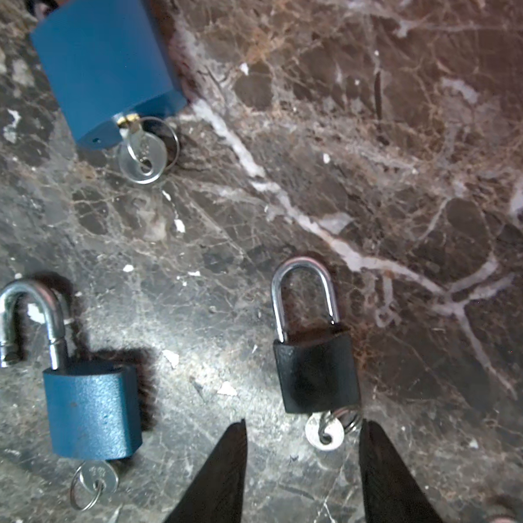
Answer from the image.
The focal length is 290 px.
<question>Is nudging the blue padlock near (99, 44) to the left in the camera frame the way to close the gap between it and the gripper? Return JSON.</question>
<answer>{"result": "no"}</answer>
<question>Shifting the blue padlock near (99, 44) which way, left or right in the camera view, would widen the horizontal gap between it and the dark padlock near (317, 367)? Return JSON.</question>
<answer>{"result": "left"}</answer>
